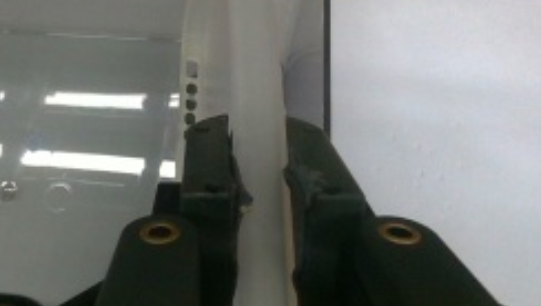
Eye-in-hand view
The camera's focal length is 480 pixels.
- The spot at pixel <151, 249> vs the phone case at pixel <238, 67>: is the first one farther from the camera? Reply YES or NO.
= NO.
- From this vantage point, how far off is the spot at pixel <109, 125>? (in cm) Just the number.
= 20.8
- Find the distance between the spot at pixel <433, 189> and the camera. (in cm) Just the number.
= 20.9
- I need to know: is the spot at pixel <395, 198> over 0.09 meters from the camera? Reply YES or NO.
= YES.
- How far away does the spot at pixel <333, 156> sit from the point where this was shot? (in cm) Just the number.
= 9.2
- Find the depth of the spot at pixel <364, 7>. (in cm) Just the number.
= 24.2
